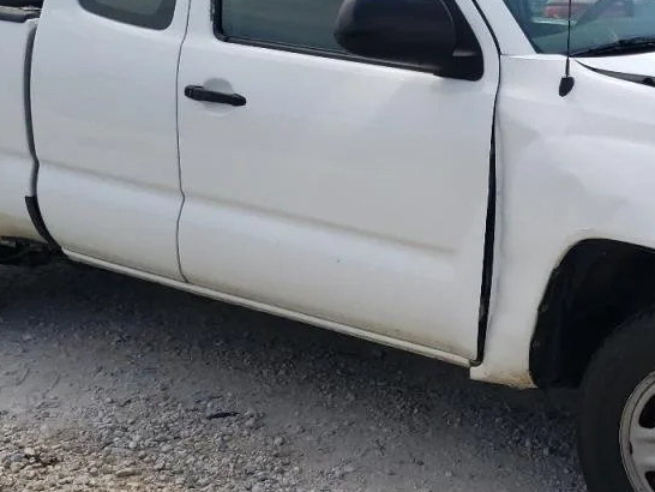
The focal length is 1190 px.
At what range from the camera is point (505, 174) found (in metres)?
3.22

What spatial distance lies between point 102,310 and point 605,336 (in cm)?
280

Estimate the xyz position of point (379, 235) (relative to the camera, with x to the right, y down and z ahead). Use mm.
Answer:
(157, -31, 3548)

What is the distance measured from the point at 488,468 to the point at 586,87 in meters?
1.39

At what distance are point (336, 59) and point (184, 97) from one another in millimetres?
606

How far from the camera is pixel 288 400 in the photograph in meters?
4.46

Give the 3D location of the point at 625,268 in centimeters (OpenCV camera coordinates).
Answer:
(83, 6, 326)

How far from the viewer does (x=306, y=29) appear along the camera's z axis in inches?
149

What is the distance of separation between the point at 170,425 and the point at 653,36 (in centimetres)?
213

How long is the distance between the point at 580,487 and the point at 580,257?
927 millimetres

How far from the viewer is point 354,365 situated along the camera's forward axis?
4.74 metres

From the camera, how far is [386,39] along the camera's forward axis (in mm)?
3216

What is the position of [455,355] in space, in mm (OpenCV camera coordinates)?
(376, 321, 3480)

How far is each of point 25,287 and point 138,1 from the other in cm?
214

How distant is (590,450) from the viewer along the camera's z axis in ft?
10.5

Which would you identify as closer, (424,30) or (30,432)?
(424,30)

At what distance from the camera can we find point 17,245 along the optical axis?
5.12 m

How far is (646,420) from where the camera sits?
3.11 metres

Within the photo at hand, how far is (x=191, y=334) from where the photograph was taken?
5.14 meters

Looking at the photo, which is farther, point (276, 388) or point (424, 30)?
point (276, 388)
